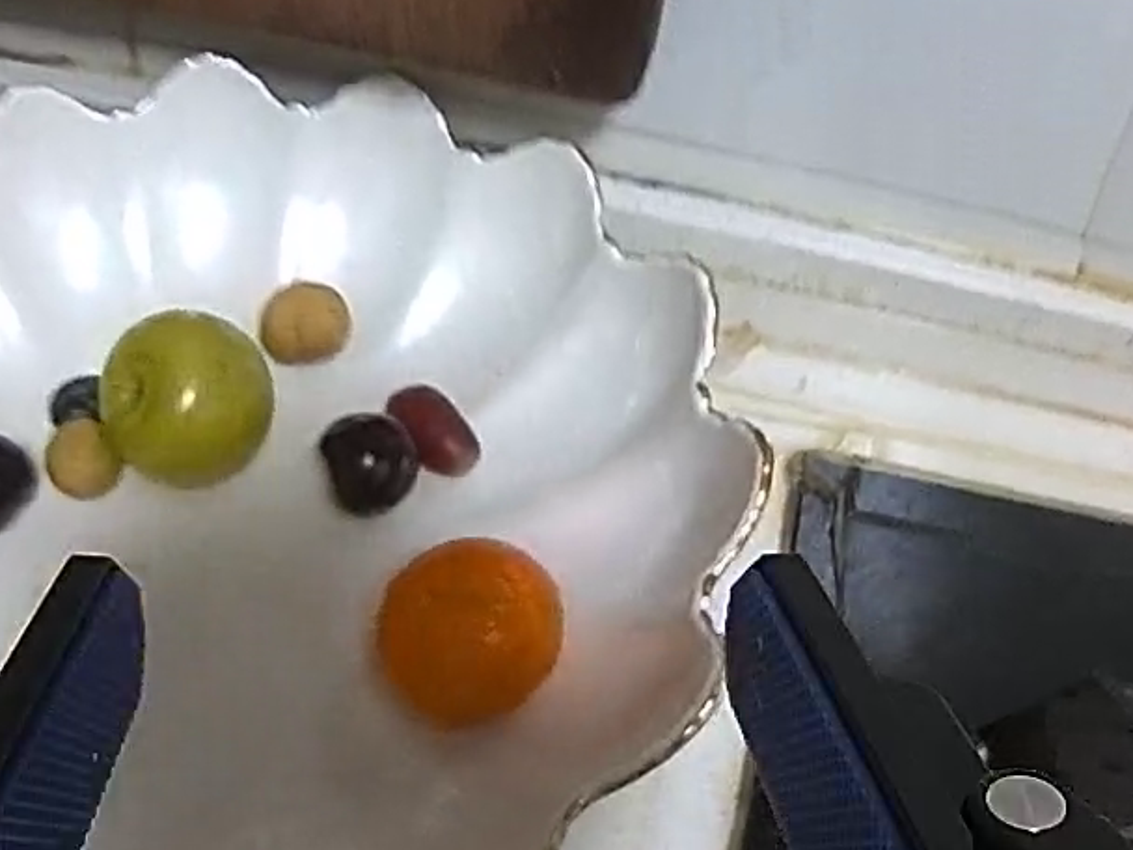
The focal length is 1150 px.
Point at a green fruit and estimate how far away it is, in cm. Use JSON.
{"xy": [185, 390], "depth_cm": 29.9}
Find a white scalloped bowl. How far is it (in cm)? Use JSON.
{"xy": [278, 819], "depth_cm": 24.9}
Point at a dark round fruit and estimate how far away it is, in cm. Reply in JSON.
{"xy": [371, 457], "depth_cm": 30.8}
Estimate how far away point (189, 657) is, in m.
0.285
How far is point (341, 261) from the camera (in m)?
0.372
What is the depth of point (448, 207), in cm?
36.2
